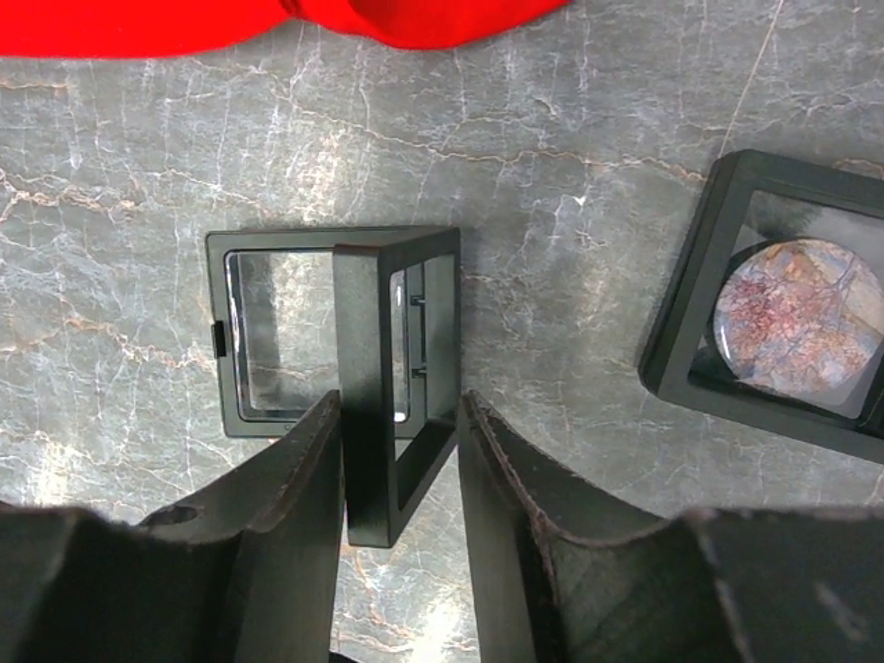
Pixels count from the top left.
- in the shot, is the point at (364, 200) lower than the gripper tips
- No.
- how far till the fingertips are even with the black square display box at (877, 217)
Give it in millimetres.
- About 43 millimetres along the axis.
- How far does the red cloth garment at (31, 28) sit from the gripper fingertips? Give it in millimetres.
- 180 millimetres.
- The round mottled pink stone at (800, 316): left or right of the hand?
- Should be right.
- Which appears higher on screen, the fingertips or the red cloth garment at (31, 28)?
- In the image, the red cloth garment at (31, 28) appears higher than the fingertips.
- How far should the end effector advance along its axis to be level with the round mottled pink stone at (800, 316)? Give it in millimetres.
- About 24 millimetres along the axis.
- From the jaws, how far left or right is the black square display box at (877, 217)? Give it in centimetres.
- That's 12.8 centimetres right.
